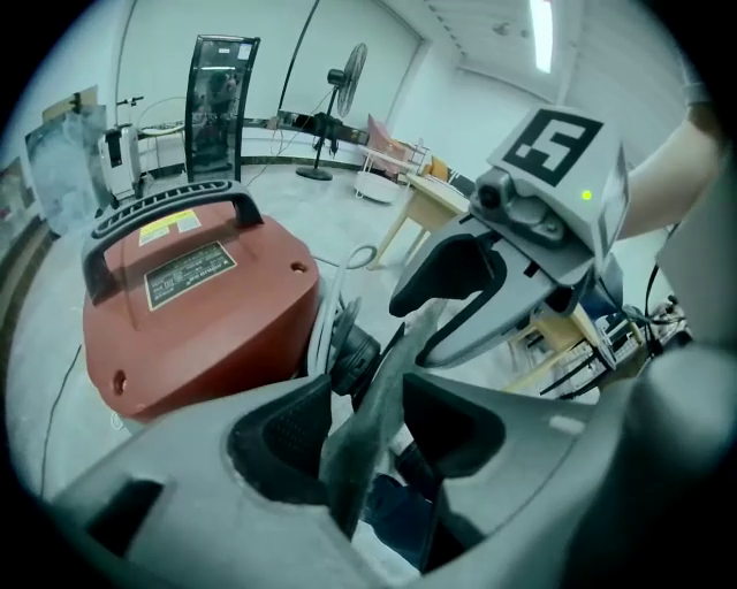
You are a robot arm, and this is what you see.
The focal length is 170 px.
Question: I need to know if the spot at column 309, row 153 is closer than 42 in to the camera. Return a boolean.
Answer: false

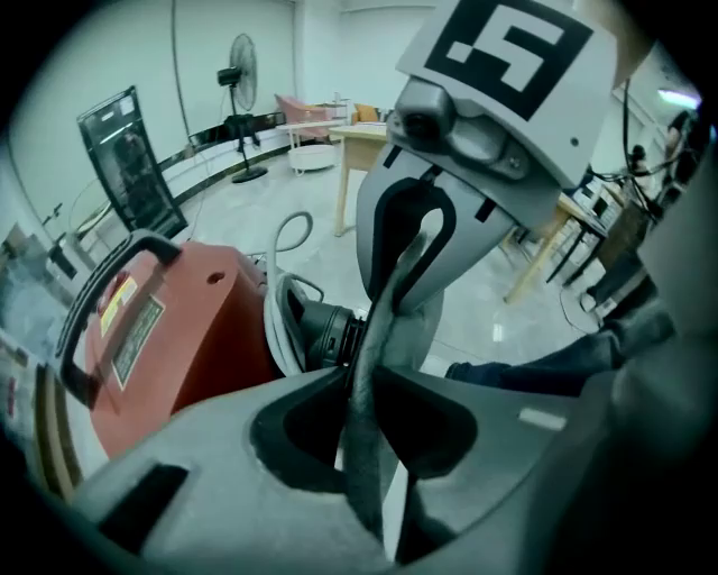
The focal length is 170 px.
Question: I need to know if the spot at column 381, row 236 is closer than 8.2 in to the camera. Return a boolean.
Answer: true

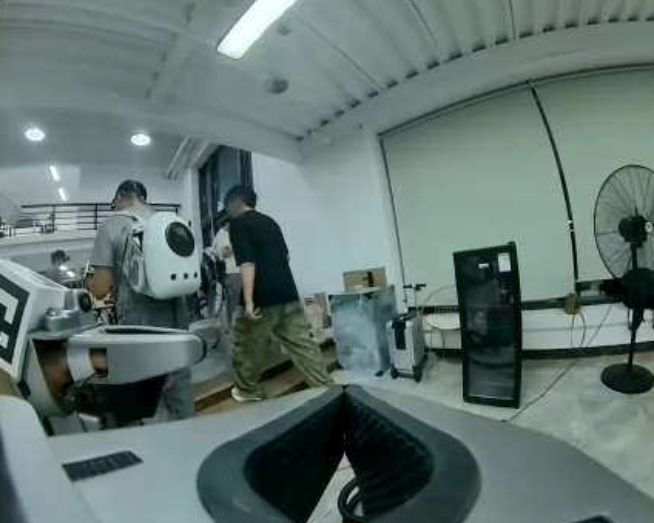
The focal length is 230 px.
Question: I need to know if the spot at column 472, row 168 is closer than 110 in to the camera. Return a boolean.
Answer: true

